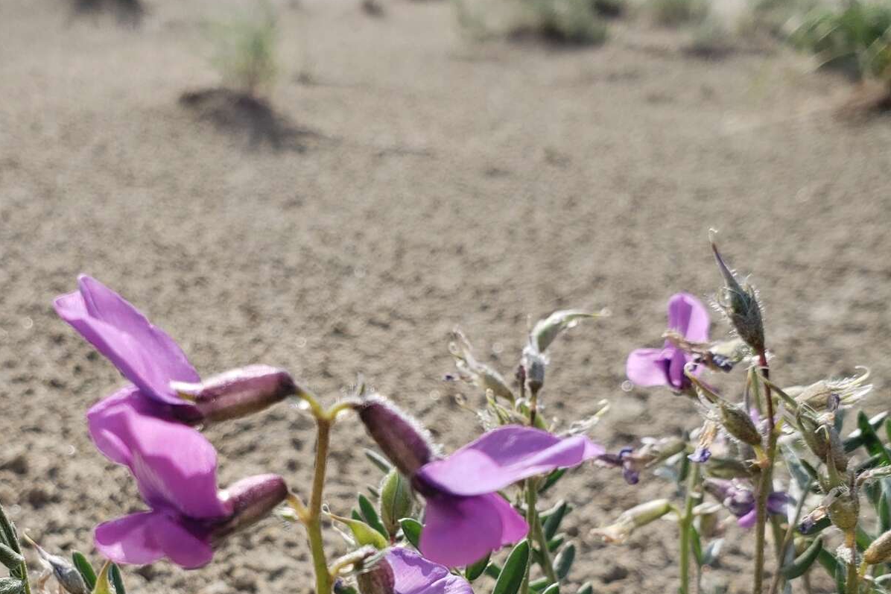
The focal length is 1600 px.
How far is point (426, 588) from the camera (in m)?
0.212
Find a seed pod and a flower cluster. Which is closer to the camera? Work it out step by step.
Seed pod: at (740, 307), depth ~ 22.6 cm
Flower cluster: at (220, 514), depth ~ 19.0 cm
Comparison: 19.0 < 22.6
Closer: flower cluster
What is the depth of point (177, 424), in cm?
19.0
